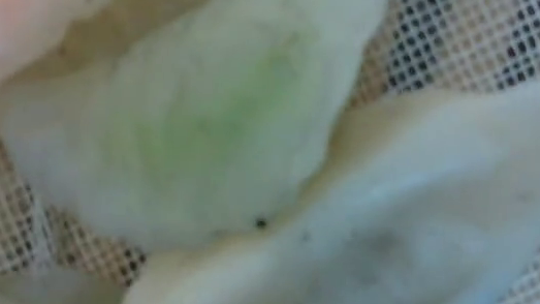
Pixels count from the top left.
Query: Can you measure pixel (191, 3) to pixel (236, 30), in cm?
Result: 1.1 centimeters.
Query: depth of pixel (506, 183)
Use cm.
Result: 10.4 centimeters.
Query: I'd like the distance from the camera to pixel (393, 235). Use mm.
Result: 101 millimeters.
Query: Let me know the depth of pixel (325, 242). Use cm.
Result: 9.8 centimeters.
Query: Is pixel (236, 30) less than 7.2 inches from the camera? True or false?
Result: True.
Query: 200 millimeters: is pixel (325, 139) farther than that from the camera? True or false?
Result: False.
